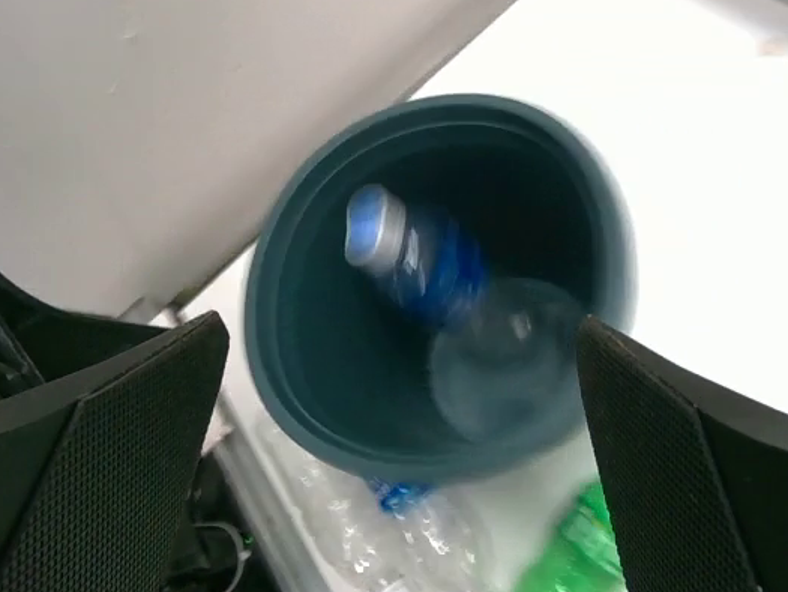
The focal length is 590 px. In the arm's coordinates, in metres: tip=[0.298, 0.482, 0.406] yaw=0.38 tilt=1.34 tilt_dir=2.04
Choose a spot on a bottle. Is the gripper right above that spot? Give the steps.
Bottle: at (575, 577)
Where the gripper would land: (526, 421)
Gap right in the picture ≈ -0.013 m (measured in the arm's xy plane; from this camera angle, the point appears right of the landing spot)
Gap up in the picture ≈ -0.076 m
Picture right, in the arm's axes = (cos(yaw), sin(yaw)) = (cos(0.38), sin(0.38)) = (0.929, 0.371)
Picture up, in the arm's axes = (-sin(yaw), cos(yaw)) = (-0.371, 0.929)
Move = gap right × picture right + gap up × picture up = -0.013 × (0.929, 0.371) + (-0.076) × (-0.371, 0.929) = (0.016, -0.075) m
Goal = tip + move = (0.298, 0.482) + (0.016, -0.075) = (0.314, 0.407) m
Length of the move = √(0.016² + (-0.075)²) = 0.077 m
Lined up (within 0.02 m)? 0.077 ≥ 0.02, so no
